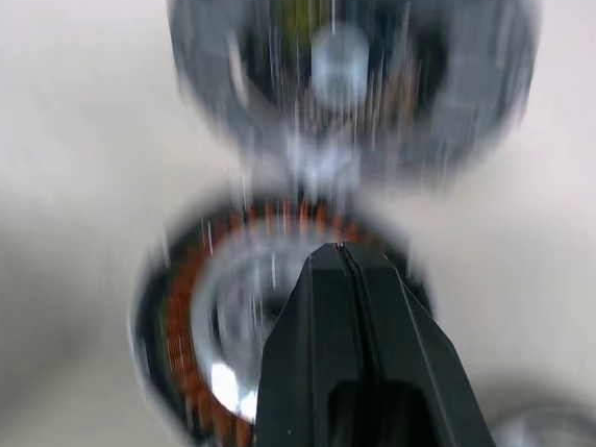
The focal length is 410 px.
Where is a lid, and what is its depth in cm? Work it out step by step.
Location: (352, 71)
Edge pixels: (179, 76), (530, 76)
Span in pixels = 530 - 179 = 351 px
Physical span ≈ 9.1 cm
Depth = focal length × physical span / span in pixels = 410 × 9.1 / 351 = 10.6 cm
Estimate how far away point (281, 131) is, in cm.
13.1
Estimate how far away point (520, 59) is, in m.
0.094
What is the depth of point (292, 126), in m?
0.129
